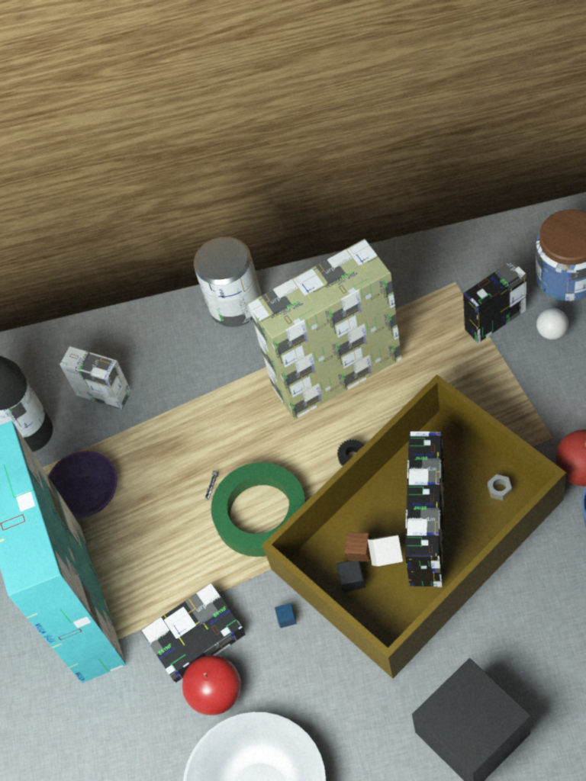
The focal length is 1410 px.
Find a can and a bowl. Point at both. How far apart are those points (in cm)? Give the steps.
Can: at (227, 280), depth: about 178.0 cm
Bowl: at (85, 482), depth: about 178.3 cm
Difference in the image plane: about 31.3 cm
Depth difference = 178.3 - 178.0 = 0.3 cm
Straight-line distance = sqrt(difference in the image plane^2 + depth difference^2) = sqrt(31.3^2 + 0.3^2) = 31.3 cm
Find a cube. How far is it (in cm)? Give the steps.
Location: (350, 576)
Opposite edges: (347, 561), (353, 590)
Apparent size = sqrt((353 - 347)^2 + (590 - 561)^2) = 30 px
Actual size: about 3.4 cm
Distance from the camera = focal length * actual size / apparent size = 1410 * 3.4 / 30 = 159.8 cm
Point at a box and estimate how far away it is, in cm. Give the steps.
Location: (494, 301)
Opposite edges: (464, 322), (526, 280)
Apparent size = sqrt((526 - 464)^2 + (322 - 280)^2) = 75 px
Actual size: about 9.4 cm
Distance from the camera = focal length * actual size / apparent size = 1410 * 9.4 / 75 = 176.7 cm
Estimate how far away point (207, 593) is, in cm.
166.1
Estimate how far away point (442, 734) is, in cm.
150.1
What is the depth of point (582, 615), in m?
1.62
